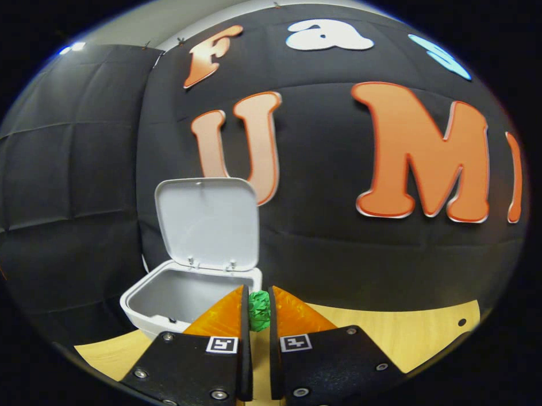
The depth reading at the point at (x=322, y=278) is 0.478 m.
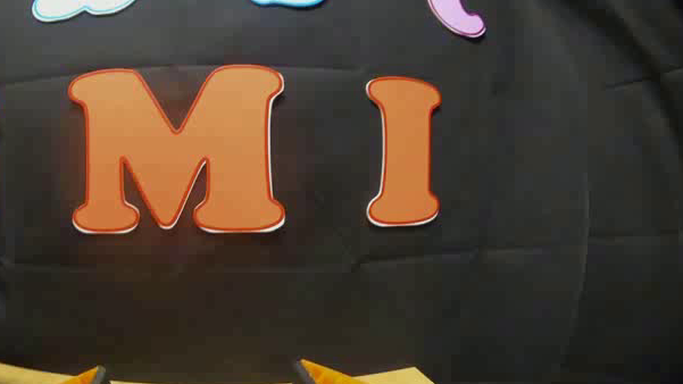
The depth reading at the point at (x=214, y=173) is 0.587 m.
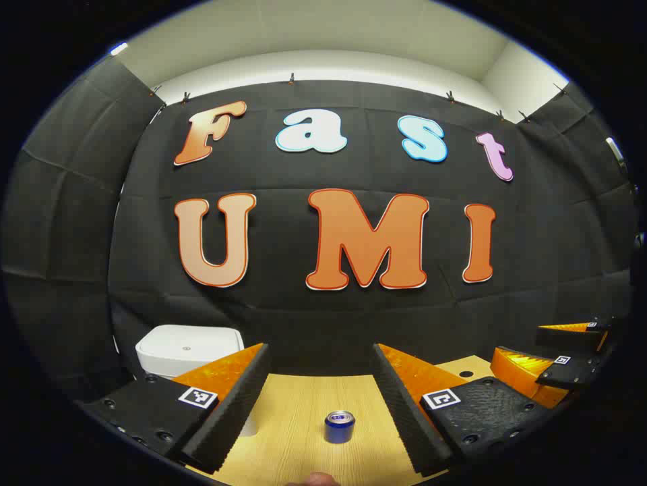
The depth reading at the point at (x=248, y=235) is 0.641 m.
